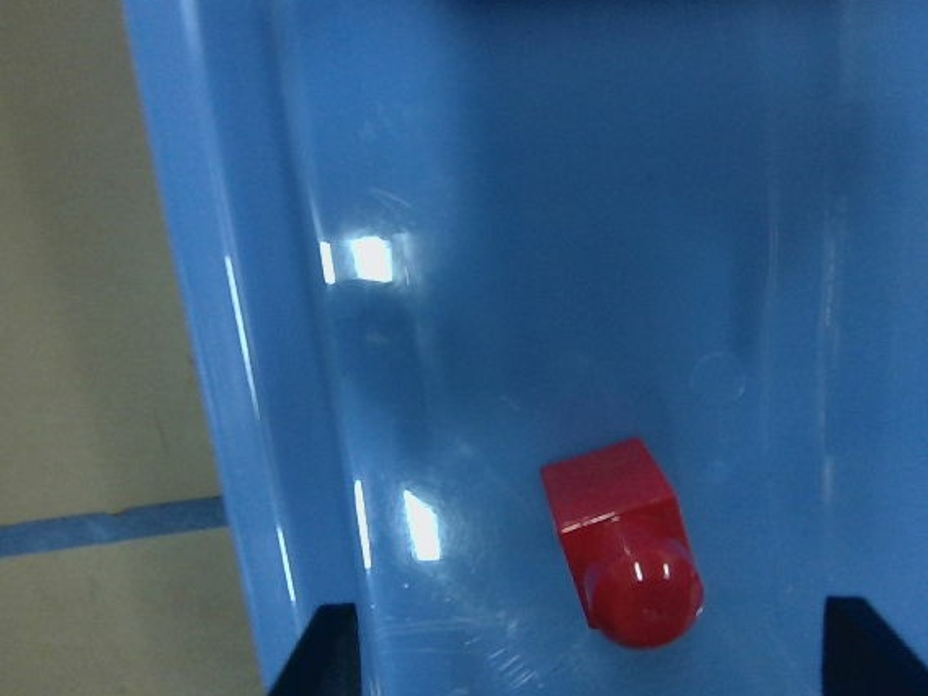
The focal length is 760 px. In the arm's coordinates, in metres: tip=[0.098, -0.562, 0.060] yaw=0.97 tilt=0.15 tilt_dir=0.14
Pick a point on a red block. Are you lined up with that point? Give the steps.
Red block: pixel (611, 497)
Going straight down, the gripper lands at: (570, 564)
Gap right in the image ≈ 0.013 m
Gap up in the image ≈ 0.010 m
Image right, in the arm's axes = (cos(yaw), sin(yaw)) = (cos(0.97), sin(0.97)) = (0.565, 0.825)
Image up, in the arm's axes = (-sin(yaw), cos(yaw)) = (-0.825, 0.565)
Move = gap right × image right + gap up × image up = 0.013 × (0.565, 0.825) + 0.010 × (-0.825, 0.565) = (-0.001, 0.016) m
New position = tip + move = (0.098, -0.562) + (-0.001, 0.016) = (0.097, -0.546) m
Distance to move = √((-0.001)² + 0.016²) = 0.016 m
Lined up (within 0.02 m)? 0.016 < 0.02, so yes
